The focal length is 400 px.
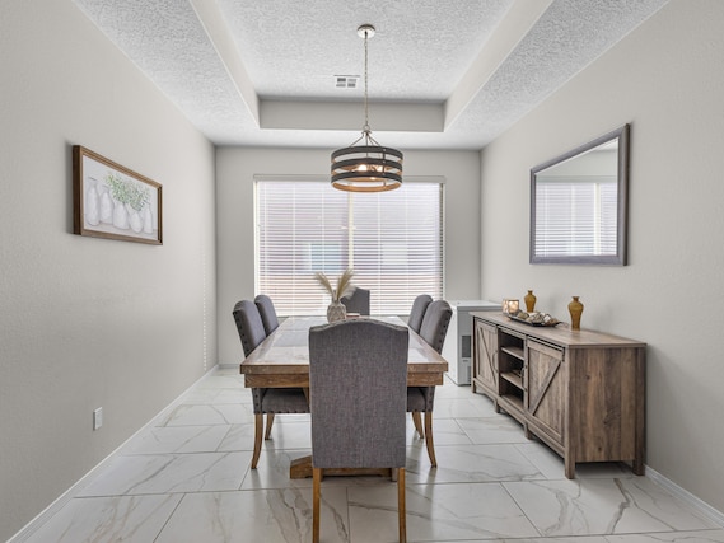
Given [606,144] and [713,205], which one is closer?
[713,205]

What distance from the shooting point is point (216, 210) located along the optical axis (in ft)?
15.5

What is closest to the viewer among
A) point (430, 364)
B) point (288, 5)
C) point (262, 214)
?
point (430, 364)

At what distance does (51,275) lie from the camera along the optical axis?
1944mm

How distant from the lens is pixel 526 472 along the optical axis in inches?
93.8

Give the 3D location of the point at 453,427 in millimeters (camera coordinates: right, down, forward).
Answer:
(694, 1189, 3030)

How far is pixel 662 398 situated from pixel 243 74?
3.77 metres

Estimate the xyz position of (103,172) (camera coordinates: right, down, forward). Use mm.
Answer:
(-1544, -593, 2352)

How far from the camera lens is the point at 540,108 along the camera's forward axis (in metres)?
3.51

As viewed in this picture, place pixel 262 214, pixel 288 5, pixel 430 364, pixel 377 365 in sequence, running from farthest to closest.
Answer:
1. pixel 262 214
2. pixel 288 5
3. pixel 430 364
4. pixel 377 365

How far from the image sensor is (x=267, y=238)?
16.1 ft

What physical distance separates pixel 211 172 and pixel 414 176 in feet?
7.87

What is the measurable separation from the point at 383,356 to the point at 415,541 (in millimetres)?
856

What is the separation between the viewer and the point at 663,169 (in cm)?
222

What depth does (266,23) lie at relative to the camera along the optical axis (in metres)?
2.80

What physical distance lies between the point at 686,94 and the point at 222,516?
3.16m

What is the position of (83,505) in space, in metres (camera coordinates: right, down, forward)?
(-1.45, 1.21, 2.04)

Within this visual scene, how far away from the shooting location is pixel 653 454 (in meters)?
2.30

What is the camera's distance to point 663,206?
223 centimetres

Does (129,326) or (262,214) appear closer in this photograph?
(129,326)

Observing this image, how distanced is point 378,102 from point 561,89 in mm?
1760

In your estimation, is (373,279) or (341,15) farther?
(373,279)

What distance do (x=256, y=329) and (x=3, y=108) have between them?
1.69 meters
